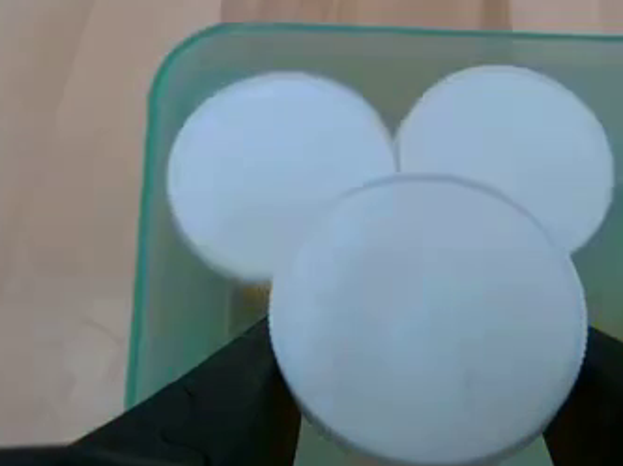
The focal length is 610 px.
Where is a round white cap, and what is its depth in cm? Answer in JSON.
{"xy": [427, 319], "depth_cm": 8.7}
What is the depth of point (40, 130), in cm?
20.0
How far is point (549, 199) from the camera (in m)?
0.131
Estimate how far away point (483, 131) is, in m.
0.136
